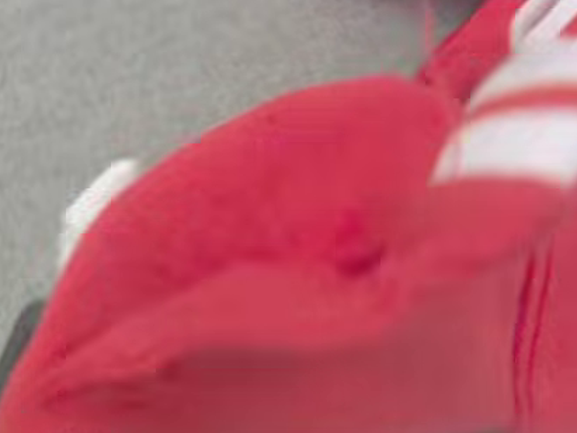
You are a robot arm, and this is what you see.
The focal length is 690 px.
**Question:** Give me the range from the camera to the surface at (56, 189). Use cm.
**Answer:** 19.6 centimeters

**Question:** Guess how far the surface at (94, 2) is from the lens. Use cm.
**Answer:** 23.1 centimeters

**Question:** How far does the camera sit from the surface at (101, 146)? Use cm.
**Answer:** 20.6 centimeters

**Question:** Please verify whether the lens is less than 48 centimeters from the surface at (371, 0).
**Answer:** yes

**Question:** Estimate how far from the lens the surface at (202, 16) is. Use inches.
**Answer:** 9.3 inches

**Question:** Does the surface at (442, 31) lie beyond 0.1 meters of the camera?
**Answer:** yes

